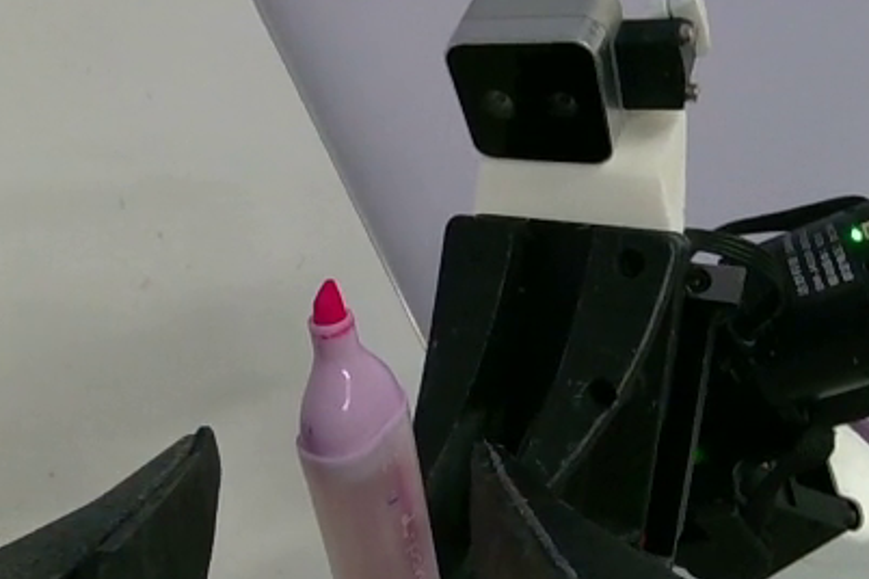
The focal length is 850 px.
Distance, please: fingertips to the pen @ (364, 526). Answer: roughly 0.5 inches
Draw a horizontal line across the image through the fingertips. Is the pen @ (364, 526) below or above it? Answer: below
